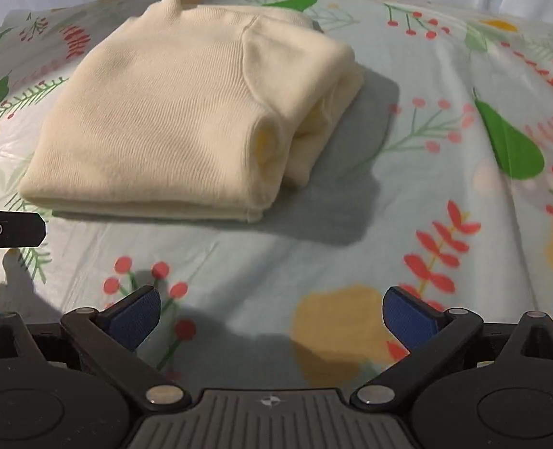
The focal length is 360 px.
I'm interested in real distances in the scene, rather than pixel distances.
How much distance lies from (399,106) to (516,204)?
0.393ft

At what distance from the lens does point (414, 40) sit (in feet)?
1.033

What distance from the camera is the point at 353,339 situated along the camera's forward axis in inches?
6.85

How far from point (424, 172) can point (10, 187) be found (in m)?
0.342

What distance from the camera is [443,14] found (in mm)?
345

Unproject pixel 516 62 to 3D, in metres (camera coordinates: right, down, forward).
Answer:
(0.249, -0.163, 0.280)

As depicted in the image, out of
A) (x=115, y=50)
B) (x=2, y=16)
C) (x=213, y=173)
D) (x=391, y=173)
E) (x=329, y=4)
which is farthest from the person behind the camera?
(x=2, y=16)

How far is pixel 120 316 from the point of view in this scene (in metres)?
0.095

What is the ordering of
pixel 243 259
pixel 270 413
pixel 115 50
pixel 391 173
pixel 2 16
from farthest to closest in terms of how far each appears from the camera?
pixel 2 16 > pixel 115 50 > pixel 391 173 > pixel 243 259 > pixel 270 413

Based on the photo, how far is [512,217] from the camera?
7.72 inches

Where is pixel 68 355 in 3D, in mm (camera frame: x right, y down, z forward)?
(-52, 33, 74)

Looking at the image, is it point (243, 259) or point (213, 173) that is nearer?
point (213, 173)

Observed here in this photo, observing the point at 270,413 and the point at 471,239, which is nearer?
the point at 270,413

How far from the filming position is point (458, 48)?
0.300 meters

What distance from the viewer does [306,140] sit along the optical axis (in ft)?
0.726

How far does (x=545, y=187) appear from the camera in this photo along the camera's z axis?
0.209 metres

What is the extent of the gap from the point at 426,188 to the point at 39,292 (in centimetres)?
26.8

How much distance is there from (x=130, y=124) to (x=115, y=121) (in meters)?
0.012

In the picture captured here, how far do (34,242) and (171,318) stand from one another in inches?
3.40

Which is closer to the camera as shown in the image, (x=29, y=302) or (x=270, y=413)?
(x=270, y=413)

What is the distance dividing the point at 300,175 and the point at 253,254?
0.056 m

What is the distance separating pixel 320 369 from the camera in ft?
0.548

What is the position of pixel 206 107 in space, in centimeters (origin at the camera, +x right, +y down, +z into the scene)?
(-4.3, -7.1, 20.8)
